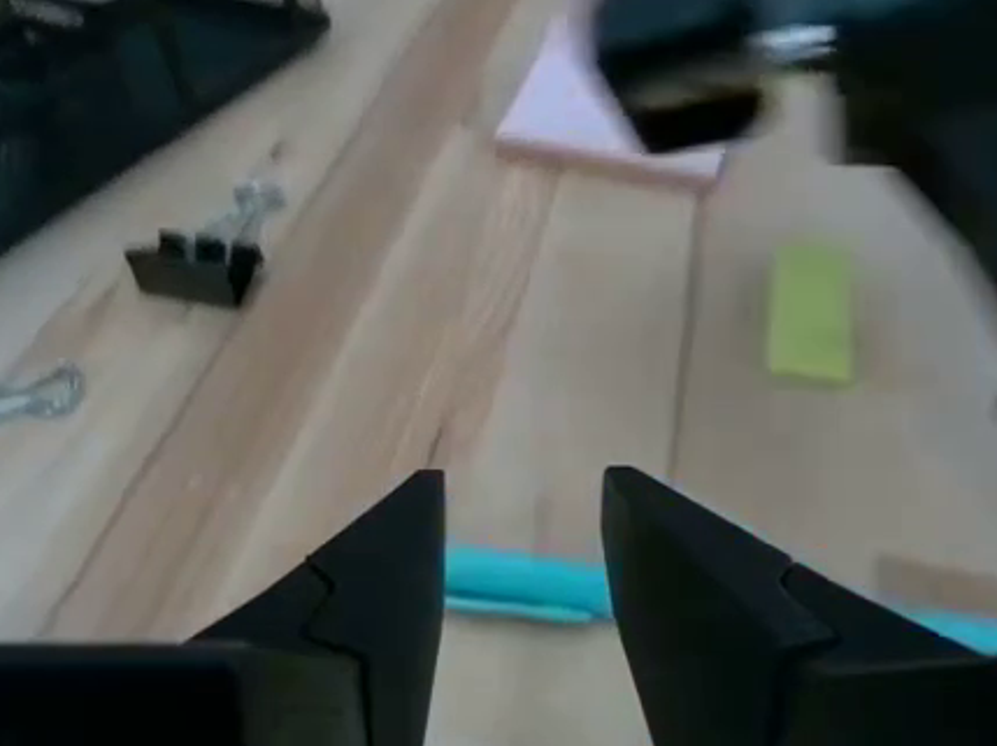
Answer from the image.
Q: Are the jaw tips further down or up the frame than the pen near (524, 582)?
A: up
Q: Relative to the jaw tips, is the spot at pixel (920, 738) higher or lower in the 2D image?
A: lower
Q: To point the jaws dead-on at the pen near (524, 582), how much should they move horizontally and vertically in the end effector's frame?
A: right 2 mm and down 34 mm
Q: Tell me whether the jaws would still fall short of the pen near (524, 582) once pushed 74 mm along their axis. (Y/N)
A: N
